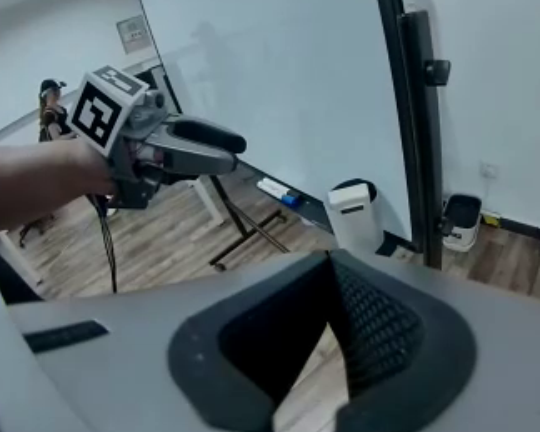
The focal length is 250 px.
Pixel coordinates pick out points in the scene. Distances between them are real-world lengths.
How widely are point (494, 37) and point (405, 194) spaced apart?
877mm

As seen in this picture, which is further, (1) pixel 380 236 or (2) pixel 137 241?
(2) pixel 137 241

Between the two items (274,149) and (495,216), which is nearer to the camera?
(274,149)

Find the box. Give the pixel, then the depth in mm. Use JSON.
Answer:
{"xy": [357, 210], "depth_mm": 332}

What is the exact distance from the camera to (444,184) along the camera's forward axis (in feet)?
3.77

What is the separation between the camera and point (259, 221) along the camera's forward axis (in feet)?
6.22

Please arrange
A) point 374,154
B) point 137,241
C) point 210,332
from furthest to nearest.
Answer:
1. point 137,241
2. point 374,154
3. point 210,332

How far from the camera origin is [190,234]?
6.895 feet

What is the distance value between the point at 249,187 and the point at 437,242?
6.636ft

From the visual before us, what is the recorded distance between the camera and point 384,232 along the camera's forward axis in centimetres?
38.5

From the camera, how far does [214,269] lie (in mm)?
1739

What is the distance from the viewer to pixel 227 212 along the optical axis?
83.75 inches

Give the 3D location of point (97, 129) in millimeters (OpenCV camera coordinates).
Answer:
(-185, -77, 239)

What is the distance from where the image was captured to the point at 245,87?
0.48m

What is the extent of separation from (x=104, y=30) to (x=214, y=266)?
13.857 ft

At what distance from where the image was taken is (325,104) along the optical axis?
1.023 feet

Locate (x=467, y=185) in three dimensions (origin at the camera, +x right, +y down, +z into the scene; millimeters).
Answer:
(991, -91, 1039)

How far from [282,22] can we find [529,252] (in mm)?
1431
